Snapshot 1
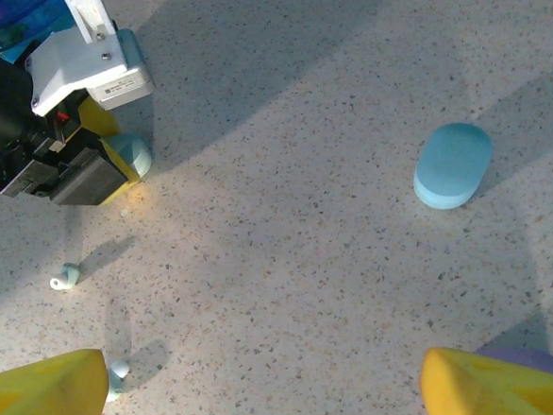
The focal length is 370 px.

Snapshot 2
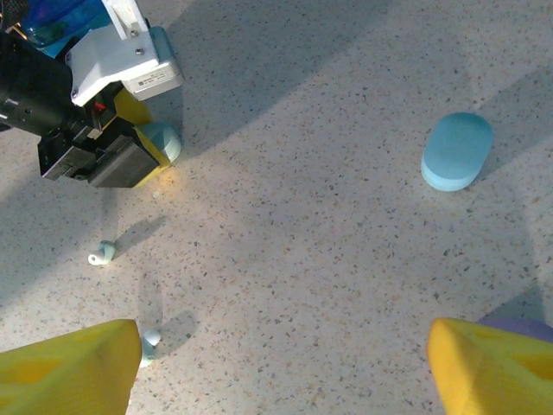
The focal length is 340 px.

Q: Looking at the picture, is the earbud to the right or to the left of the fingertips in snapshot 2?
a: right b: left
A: b
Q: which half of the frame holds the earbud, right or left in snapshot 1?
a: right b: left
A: b
